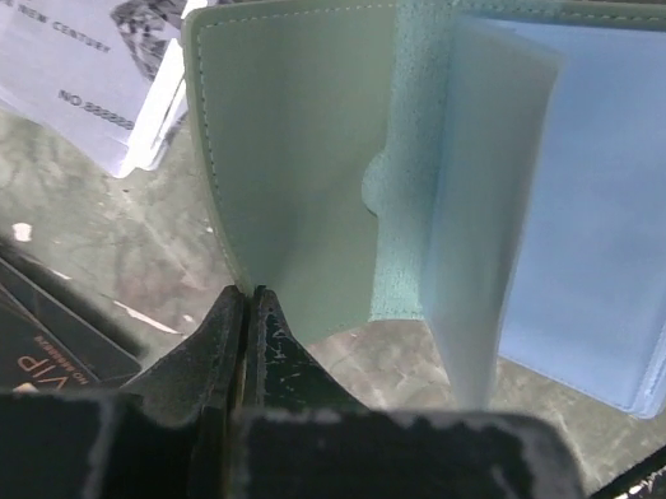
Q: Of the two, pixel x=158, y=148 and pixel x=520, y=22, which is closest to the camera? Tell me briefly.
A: Pixel x=520, y=22, I think.
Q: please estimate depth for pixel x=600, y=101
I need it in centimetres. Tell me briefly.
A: Depth: 12.7cm.
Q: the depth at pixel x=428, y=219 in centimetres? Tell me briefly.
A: About 17.0cm.
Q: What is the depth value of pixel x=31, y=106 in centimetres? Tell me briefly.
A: Roughly 14.0cm from the viewpoint.
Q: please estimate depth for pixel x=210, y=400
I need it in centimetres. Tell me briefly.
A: Close to 7.5cm.
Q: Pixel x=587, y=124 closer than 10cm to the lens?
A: nope
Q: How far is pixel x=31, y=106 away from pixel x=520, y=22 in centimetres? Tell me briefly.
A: That's roughly 12.7cm.
